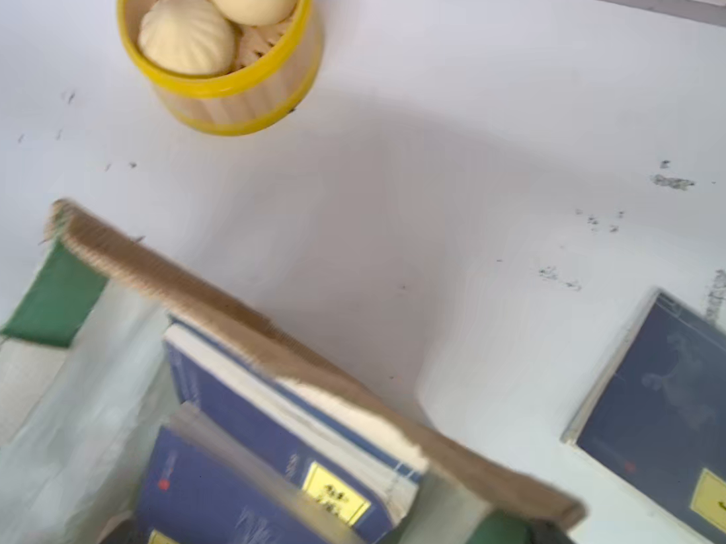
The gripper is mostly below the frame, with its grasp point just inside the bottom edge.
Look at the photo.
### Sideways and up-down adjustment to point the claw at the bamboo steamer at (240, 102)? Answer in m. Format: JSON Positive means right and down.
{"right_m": -0.082, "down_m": -0.053}

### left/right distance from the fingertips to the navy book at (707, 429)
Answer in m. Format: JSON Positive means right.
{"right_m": 0.257}

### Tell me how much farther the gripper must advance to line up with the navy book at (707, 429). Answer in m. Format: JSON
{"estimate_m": 0.176}

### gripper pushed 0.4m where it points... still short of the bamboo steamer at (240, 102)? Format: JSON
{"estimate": false}

